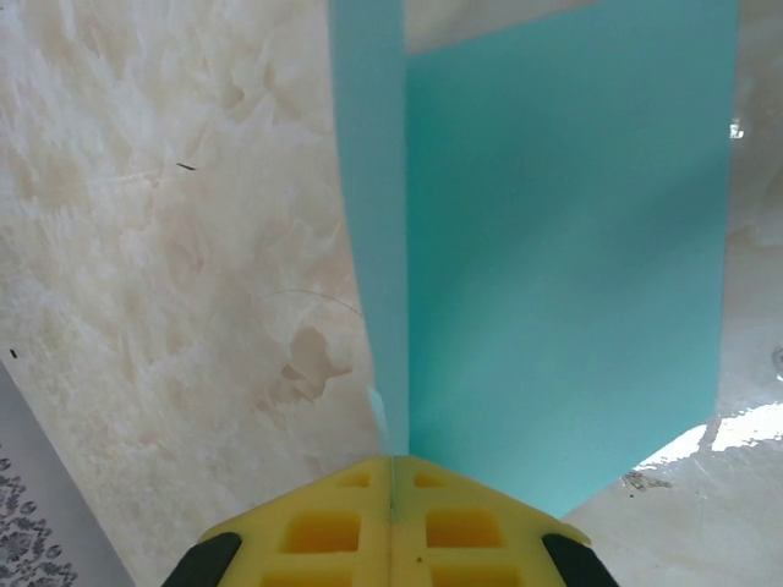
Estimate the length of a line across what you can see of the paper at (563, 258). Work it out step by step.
Physical size ≈ 10.6 cm
Endpoints: (354, 258), (723, 258)
Size in the image = 723 - 354 = 369 px
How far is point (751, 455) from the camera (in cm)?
11.4
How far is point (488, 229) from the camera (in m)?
0.133
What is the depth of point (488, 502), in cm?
7.2
